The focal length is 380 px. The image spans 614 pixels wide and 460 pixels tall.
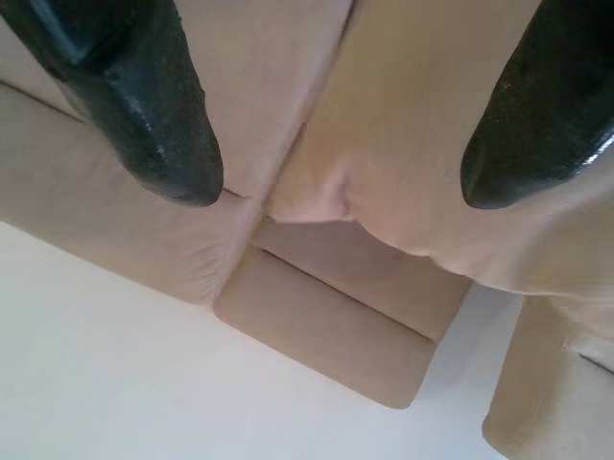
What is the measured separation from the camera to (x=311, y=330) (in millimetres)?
875

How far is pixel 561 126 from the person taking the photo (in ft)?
0.218

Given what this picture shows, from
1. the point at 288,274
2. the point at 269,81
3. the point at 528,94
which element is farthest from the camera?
the point at 288,274

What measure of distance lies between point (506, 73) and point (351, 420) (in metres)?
0.965

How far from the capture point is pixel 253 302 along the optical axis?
87.2cm

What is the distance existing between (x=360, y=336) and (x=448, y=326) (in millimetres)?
209

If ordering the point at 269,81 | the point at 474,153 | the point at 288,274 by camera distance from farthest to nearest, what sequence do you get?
the point at 288,274
the point at 269,81
the point at 474,153

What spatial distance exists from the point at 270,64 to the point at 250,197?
0.679 feet

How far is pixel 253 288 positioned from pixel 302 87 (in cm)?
46.2

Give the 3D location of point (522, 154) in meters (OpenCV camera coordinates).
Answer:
(0.044, -0.016, 0.077)

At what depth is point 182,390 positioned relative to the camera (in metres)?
0.869

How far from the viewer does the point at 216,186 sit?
0.326 feet

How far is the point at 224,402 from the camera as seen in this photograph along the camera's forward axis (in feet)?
2.878

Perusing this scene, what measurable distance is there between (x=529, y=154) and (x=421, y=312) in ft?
2.834

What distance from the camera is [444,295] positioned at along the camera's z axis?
888mm

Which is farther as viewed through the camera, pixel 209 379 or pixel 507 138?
pixel 209 379

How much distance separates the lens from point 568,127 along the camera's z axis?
6.6 cm

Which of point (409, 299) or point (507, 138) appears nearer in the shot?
point (507, 138)

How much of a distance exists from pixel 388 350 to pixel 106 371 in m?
0.638

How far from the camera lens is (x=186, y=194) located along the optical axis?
3.43 inches

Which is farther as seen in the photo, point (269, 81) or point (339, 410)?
point (339, 410)

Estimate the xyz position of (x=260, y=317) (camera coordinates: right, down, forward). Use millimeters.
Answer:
(-105, 189, 869)

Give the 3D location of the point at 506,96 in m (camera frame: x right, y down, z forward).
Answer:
(0.041, -0.029, 0.079)
